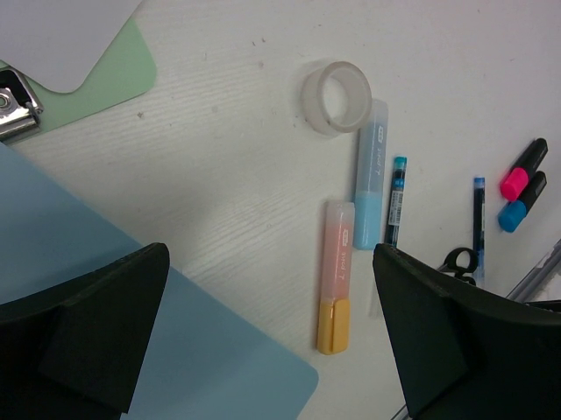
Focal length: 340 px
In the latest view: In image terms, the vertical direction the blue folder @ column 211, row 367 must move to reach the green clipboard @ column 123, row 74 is up.
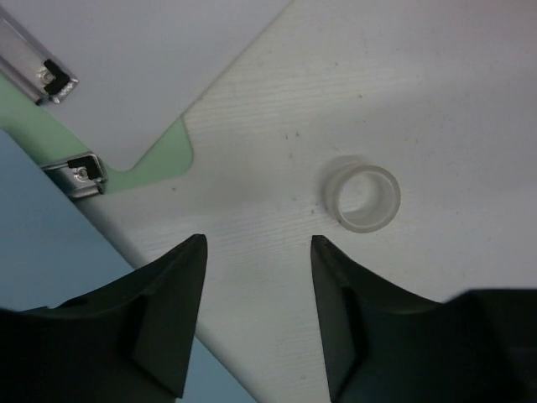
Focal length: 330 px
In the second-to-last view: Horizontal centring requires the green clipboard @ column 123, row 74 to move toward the right.
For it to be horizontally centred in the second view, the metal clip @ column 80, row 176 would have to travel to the right.
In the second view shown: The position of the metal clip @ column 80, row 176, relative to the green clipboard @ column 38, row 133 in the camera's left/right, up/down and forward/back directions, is 0.025 m to the right, 0.027 m down and 0.006 m forward.
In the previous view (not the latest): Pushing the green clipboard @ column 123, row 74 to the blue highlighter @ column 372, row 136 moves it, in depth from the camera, farther
